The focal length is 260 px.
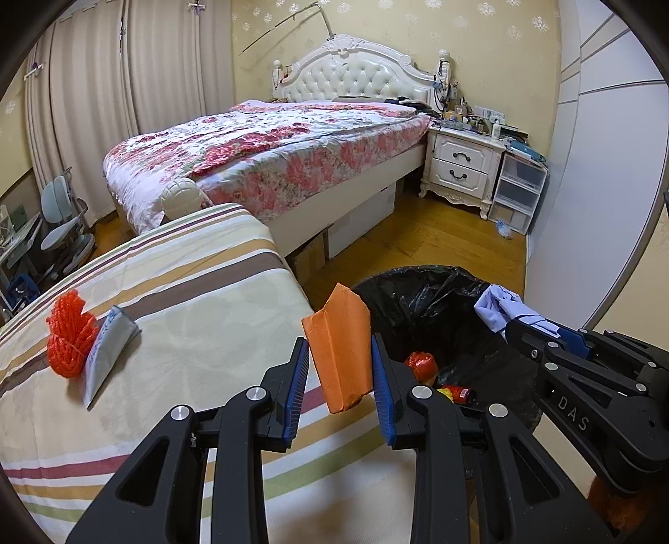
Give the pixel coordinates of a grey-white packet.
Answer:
[107, 352]

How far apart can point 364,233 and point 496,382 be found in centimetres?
118.5

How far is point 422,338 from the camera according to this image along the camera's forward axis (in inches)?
13.35

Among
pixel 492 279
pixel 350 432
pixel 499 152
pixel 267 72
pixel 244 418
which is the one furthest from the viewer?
pixel 267 72

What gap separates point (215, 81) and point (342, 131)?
8.299ft

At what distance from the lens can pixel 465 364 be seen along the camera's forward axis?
32.8 centimetres

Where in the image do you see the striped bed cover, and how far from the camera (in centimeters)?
(188, 293), 20.9 centimeters

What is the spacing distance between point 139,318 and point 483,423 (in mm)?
260

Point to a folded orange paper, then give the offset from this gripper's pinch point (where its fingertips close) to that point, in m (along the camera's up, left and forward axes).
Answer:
[341,347], offset (0.007, -0.002, -0.025)

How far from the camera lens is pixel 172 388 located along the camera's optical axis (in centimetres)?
14.1

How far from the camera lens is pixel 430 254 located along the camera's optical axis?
1264 mm

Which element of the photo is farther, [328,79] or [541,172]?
[328,79]

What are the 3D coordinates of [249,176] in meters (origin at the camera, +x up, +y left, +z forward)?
(0.270, 0.229, 0.598)

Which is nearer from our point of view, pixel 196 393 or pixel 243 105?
pixel 196 393

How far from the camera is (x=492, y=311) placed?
0.160 meters

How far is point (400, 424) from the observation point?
66 mm

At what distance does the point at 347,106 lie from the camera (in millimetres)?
1379

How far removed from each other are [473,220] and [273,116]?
4.788 feet

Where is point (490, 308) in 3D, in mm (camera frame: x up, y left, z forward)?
(-20, -112, 163)

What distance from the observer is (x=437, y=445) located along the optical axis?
0.053 meters
